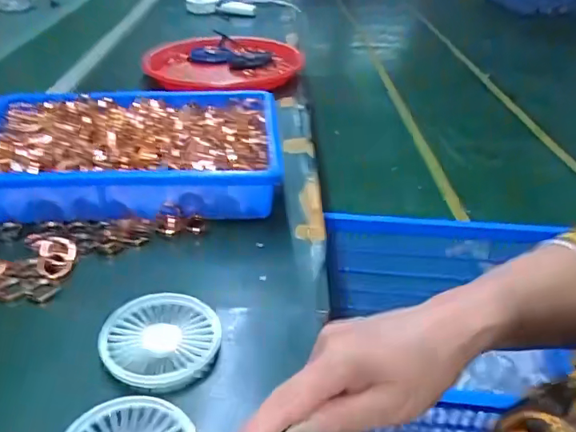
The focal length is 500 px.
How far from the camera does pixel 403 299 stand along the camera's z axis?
1225 millimetres

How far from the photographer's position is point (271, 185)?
49.4 cm

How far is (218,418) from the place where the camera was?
1.116ft

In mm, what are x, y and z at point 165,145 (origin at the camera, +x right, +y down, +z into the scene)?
(-145, -84, 590)

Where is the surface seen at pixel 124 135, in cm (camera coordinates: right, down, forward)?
(-19.1, -9.4, 58.0)

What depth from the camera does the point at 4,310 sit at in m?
0.424

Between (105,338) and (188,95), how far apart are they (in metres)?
0.382

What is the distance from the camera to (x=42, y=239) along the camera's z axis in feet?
1.557

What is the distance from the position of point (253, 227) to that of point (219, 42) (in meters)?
0.567

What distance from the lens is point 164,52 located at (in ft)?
3.158

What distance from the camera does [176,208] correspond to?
1.680 ft

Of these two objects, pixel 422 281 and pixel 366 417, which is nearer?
pixel 366 417

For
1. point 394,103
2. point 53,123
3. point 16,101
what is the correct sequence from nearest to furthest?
point 53,123, point 16,101, point 394,103

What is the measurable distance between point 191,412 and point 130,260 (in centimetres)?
18.7

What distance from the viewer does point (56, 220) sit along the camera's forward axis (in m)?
0.514

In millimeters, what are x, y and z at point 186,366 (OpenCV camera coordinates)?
(-75, 111, 366)

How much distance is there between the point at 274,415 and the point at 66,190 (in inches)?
12.95

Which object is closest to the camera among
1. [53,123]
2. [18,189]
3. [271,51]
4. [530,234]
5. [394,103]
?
[18,189]

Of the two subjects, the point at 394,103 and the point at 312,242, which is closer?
the point at 312,242

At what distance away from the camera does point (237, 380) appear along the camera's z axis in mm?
369

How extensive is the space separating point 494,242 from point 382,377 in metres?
0.941

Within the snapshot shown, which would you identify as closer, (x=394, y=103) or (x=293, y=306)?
(x=293, y=306)

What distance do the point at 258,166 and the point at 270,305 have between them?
20.6 cm
